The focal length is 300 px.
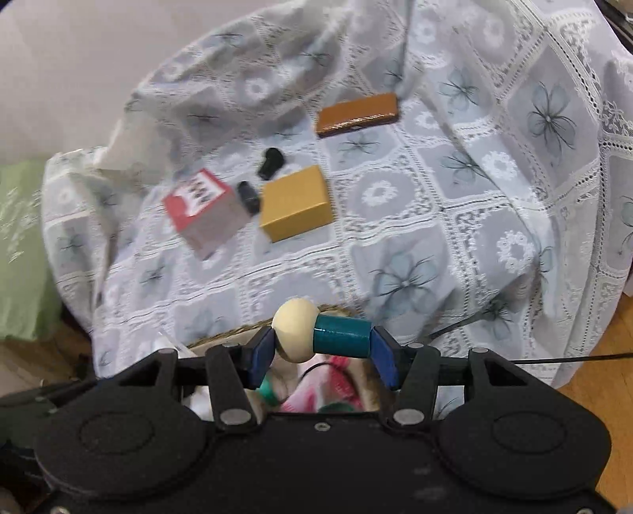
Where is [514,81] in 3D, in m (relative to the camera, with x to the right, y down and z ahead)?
(0.201, -0.189, 0.218)

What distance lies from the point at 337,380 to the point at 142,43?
0.685 m

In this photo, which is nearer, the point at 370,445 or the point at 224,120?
the point at 370,445

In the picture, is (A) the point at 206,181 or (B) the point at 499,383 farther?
(A) the point at 206,181

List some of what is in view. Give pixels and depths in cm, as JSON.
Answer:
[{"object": "peg", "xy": [323, 332], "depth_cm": 15.1}]

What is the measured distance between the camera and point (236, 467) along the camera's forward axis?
1.81 inches

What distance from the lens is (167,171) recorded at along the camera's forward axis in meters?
0.605

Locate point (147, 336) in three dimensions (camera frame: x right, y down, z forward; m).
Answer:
(-0.249, 0.106, 0.361)

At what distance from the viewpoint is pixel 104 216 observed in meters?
0.527

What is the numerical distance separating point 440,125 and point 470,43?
0.494 feet

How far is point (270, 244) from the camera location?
37.2 centimetres

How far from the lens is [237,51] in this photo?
0.422 meters

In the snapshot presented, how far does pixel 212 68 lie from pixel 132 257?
1.273 ft

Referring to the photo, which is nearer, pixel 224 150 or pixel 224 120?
pixel 224 120

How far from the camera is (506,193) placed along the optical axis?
0.279 metres

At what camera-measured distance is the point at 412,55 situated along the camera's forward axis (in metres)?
0.373

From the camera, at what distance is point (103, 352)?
0.383 meters

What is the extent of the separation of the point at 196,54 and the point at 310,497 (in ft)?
2.042
